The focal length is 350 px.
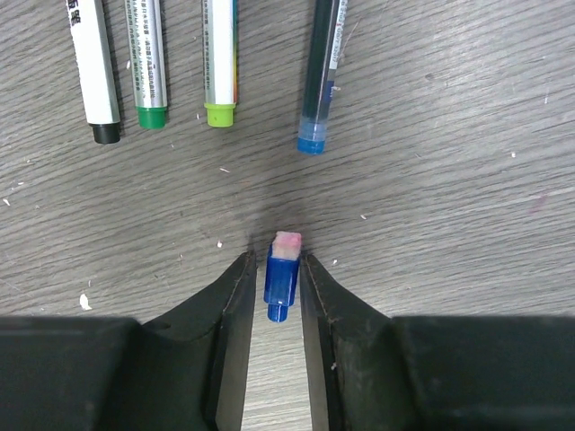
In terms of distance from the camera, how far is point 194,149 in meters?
0.13

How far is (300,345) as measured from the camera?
171mm

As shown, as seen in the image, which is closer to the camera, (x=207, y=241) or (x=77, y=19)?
(x=77, y=19)

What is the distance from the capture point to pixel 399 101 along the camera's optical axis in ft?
0.39

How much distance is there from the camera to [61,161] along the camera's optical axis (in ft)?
0.47

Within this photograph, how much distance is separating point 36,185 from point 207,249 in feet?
0.25

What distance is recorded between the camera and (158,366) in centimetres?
4.5

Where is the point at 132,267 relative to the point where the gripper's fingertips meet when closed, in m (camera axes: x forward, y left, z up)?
(0.011, 0.066, -0.004)

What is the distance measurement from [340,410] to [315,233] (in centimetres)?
8.4

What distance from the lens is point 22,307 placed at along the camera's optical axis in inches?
7.02

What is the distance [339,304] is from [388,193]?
6.1cm

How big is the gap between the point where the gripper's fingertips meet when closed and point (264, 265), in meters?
0.007

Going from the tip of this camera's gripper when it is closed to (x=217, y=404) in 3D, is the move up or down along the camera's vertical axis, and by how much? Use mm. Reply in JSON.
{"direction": "down", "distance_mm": 18}

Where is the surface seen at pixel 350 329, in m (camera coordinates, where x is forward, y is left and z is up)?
(0.072, -0.014, -0.022)

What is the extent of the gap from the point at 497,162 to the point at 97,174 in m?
0.15

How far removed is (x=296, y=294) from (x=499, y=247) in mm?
85

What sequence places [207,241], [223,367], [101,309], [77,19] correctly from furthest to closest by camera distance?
[101,309] > [207,241] > [77,19] > [223,367]

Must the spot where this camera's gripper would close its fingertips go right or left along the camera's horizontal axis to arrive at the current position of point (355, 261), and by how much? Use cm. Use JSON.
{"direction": "right", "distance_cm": 3.3}

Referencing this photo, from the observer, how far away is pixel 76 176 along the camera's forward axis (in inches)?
5.66

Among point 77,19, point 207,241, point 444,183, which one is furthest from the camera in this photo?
point 207,241

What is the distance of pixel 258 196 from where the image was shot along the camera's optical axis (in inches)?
5.51

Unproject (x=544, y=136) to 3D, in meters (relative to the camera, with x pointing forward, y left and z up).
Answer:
(0.120, -0.090, 0.028)

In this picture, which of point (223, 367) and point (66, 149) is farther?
point (66, 149)

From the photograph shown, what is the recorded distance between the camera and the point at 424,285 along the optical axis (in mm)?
150

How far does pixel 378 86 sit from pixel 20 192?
152 millimetres

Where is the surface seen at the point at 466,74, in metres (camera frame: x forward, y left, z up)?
(0.115, -0.060, 0.047)

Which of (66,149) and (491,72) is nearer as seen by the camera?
(491,72)
